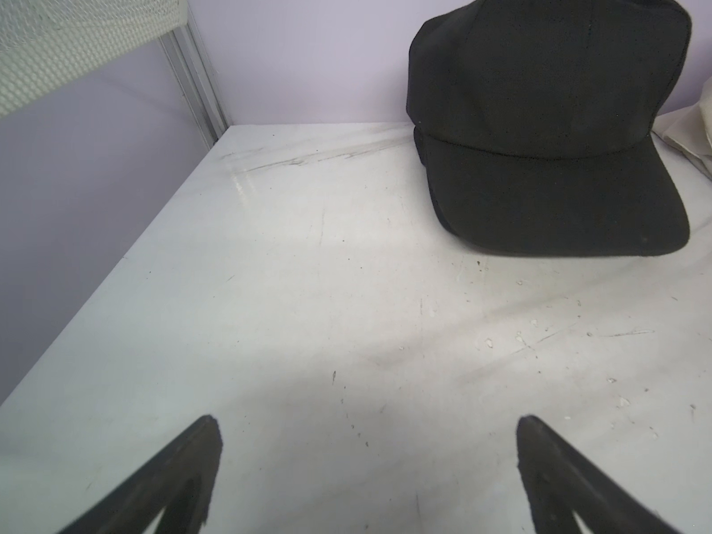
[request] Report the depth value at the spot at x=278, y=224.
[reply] 28 cm
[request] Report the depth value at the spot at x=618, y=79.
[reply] 18 cm
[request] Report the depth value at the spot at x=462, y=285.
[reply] 21 cm
